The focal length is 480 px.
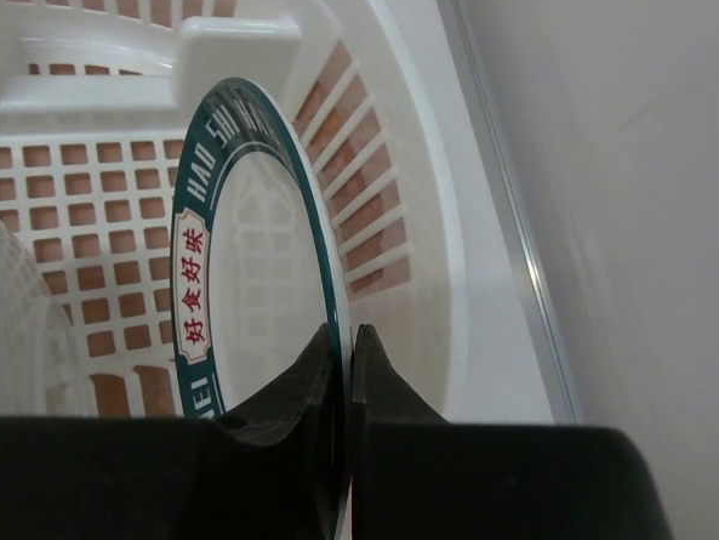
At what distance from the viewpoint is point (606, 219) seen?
431 millimetres

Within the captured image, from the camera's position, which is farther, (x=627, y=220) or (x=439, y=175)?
(x=627, y=220)

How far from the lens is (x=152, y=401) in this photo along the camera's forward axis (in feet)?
0.903

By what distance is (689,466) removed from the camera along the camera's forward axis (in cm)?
39.7

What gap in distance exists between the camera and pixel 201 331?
227 mm

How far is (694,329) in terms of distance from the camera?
1.224 ft

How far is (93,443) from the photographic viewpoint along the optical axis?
0.107ft

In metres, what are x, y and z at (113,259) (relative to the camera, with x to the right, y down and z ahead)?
(-0.165, -0.007, 0.320)

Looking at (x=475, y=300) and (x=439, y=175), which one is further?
(x=475, y=300)

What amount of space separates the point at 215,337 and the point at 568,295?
1.230 ft

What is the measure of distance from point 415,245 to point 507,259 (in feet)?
0.733

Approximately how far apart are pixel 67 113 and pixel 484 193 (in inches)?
13.52

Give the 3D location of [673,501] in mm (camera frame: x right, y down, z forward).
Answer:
(282, 208, 416)

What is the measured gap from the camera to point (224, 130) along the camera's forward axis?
0.626ft

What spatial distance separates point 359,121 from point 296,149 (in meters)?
0.162

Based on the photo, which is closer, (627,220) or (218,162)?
(218,162)

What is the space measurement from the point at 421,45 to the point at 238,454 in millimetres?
484

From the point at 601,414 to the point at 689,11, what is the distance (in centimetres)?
34.9

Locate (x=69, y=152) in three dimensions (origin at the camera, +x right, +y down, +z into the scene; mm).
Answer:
(-198, -80, 325)

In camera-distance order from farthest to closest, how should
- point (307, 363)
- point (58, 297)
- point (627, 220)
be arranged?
point (627, 220) → point (58, 297) → point (307, 363)

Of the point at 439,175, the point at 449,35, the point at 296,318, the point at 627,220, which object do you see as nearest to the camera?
the point at 296,318

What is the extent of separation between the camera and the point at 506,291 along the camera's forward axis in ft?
1.448

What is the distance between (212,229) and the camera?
0.703ft
